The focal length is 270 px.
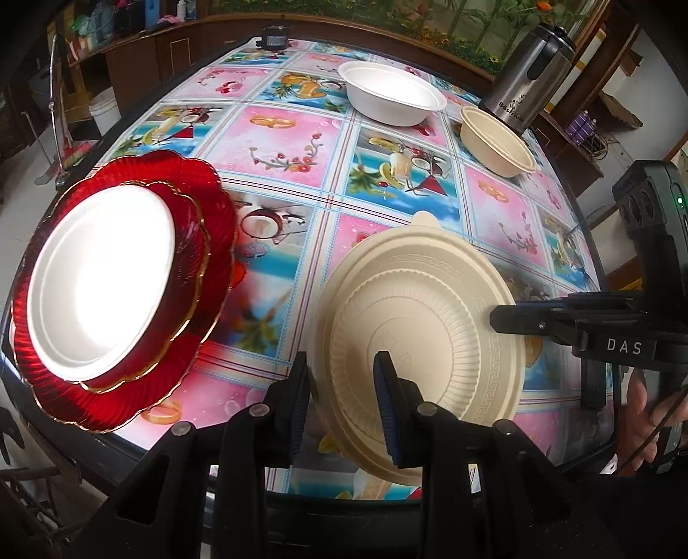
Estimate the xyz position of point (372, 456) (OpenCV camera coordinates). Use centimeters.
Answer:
(1.4, 7.9, 10.6)

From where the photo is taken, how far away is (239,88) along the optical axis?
27.6cm

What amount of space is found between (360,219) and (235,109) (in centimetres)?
22.4

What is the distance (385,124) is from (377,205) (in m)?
0.15

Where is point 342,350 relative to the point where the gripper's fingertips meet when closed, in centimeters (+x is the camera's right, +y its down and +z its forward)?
(0.0, -0.1, 1.3)

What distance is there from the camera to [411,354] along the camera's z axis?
165 mm

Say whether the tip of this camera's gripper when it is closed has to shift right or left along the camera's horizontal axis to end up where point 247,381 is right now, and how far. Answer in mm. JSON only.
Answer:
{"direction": "left", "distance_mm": 59}

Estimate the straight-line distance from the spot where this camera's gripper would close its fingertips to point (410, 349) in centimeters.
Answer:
5.5

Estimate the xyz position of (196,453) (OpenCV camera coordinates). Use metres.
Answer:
(-0.046, 0.051, 0.061)

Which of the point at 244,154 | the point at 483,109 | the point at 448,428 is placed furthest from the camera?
the point at 483,109

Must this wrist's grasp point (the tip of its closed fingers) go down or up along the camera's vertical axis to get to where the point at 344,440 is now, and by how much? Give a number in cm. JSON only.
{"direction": "down", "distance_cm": 3.3}

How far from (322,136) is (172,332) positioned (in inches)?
9.66

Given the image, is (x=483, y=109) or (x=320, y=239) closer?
(x=320, y=239)

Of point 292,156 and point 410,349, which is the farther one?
point 292,156

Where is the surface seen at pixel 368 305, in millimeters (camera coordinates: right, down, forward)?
(15, 9, 154)

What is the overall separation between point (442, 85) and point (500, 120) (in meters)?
0.16

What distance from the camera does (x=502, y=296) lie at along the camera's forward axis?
0.513ft

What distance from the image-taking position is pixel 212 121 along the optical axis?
0.24m

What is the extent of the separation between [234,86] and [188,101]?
7.4 centimetres

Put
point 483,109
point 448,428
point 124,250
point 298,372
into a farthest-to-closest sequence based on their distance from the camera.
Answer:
point 483,109, point 124,250, point 298,372, point 448,428

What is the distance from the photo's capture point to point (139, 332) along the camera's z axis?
9.9 cm

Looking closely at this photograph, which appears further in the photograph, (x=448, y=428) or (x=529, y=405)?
(x=529, y=405)

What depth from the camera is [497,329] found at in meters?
0.15

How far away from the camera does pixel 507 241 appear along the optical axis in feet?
0.85

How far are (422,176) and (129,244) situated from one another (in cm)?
28.1

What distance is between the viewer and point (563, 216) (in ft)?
1.12

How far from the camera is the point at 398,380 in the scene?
0.10 meters
